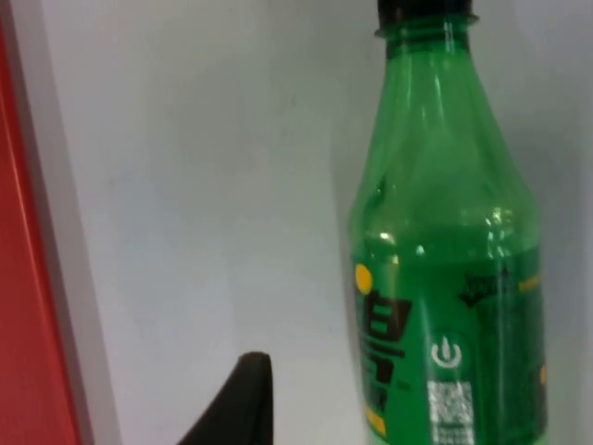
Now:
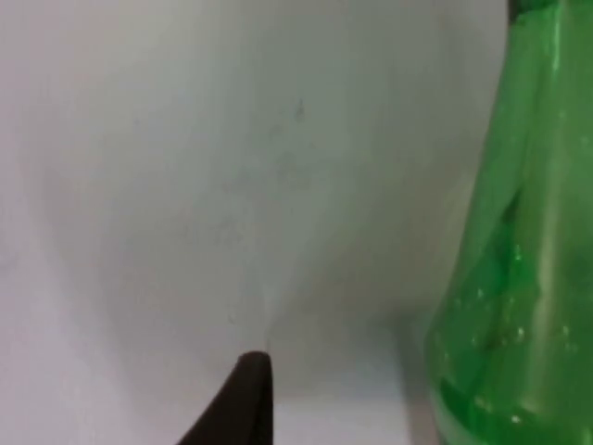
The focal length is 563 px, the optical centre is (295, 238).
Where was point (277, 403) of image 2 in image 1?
[270, 266]
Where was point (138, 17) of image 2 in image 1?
[212, 44]
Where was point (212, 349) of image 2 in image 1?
[236, 232]
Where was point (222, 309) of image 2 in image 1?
[243, 209]
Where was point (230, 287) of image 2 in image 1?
[249, 197]
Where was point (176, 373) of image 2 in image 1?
[214, 245]
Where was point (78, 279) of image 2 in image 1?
[163, 186]
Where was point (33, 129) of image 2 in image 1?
[148, 100]
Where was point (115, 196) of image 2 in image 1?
[189, 140]
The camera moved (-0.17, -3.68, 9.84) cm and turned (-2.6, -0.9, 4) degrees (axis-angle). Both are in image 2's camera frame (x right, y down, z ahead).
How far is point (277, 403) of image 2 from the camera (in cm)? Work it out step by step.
In image 1: (270, 266)
Lens distortion: small
Corrected for the turn = (270, 266) rotated by (2.6, 0.9, -4) degrees = (280, 242)
Parallax in y = 242 - 403 = -161 px
Pixels from centre = 242 - 238 = 4 px
Depth = (focal length * move down - pixels from centre * move ahead) / parallax = (563 * (-3.68) - 4 * 9.84) / (-161) = (-2071.84 - 39.36) / (-161) = -2111.2 / (-161) = 13.1 cm
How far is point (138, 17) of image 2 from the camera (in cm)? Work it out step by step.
In image 1: (212, 44)
Lens distortion: small
Corrected for the turn = (212, 44) rotated by (2.6, 0.9, -4) degrees = (205, 22)
Parallax in x = 205 - 138 = 67 px
Pixels from centre = 205 - 295 = -90 px
Depth = (focal length * move right - pixels from centre * move ahead) / parallax = (563 * (-0.17) - (-90) * 9.84) / 67 = (-95.71 - (-885.6)) / 67 = 789.89 / 67 = 11.8 cm
